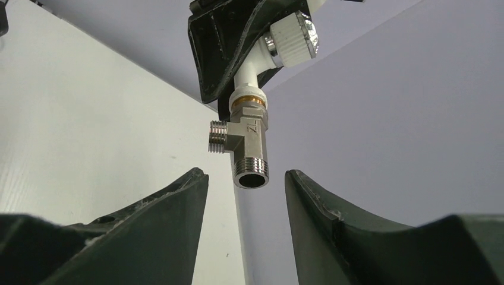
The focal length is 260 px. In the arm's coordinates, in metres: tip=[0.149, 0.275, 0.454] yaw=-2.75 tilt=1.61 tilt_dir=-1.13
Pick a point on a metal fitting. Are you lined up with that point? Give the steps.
Metal fitting: pixel (236, 136)
Where the gripper would land if lowered straight down: (245, 172)
Offset right in the picture: about -0.009 m
Offset up in the picture: about 0.022 m
Picture right, in the arm's axes = (cos(yaw), sin(yaw)) = (cos(-2.75), sin(-2.75)) = (-0.924, -0.382)
Picture up, in the arm's axes = (-sin(yaw), cos(yaw)) = (0.382, -0.924)
Move = offset right * picture right + offset up * picture up = -0.009 * (-0.924, -0.382) + 0.022 * (0.382, -0.924) = (0.017, -0.017) m
Target = tip + move = (0.149, 0.275) + (0.017, -0.017) = (0.166, 0.258) m
Length of the move = sqrt(0.017^2 + (-0.017)^2) = 0.024 m
Lined up (within 0.02 m)? 0.024 >= 0.02, so no
